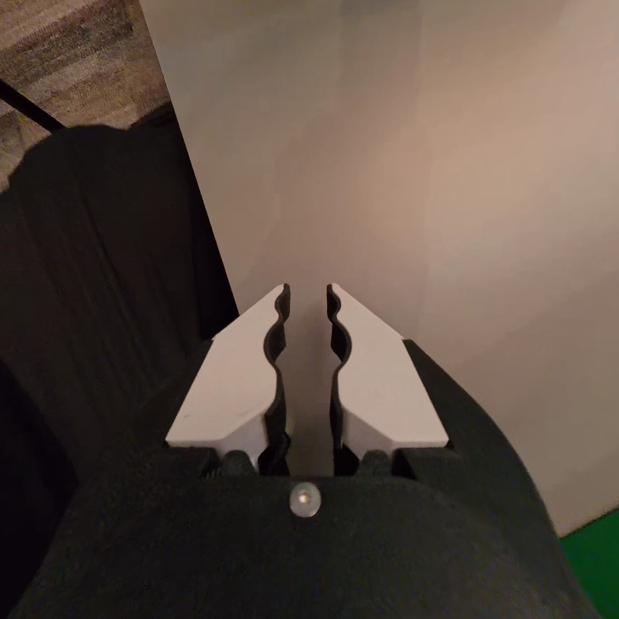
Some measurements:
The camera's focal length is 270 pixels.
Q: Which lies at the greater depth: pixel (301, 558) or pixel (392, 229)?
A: Pixel (392, 229).
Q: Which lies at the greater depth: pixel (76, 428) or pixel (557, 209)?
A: Pixel (76, 428).
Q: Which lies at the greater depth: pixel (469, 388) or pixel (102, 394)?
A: Pixel (102, 394).
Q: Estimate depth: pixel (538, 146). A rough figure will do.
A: 16 centimeters.
